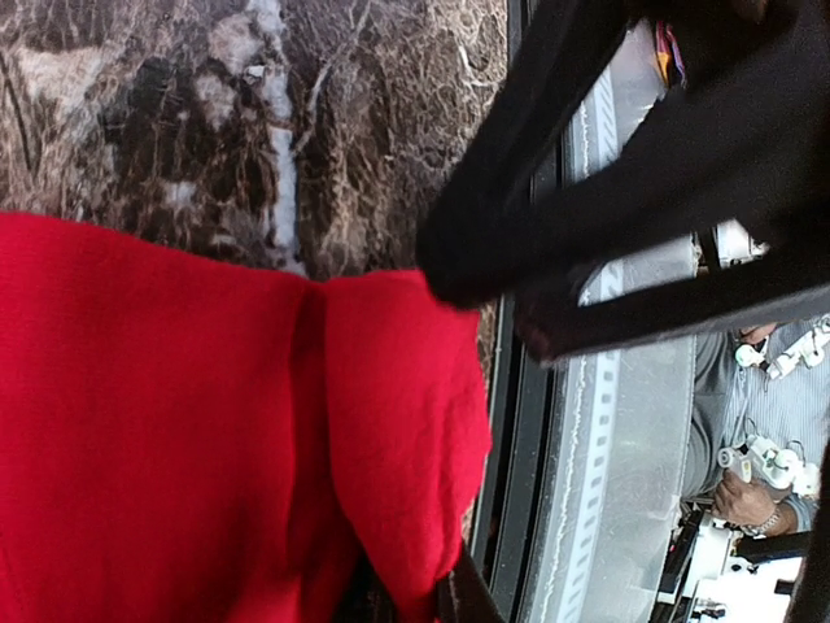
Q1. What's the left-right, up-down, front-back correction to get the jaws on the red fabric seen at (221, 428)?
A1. 0.03 meters to the left / 0.04 meters up / 0.01 meters back

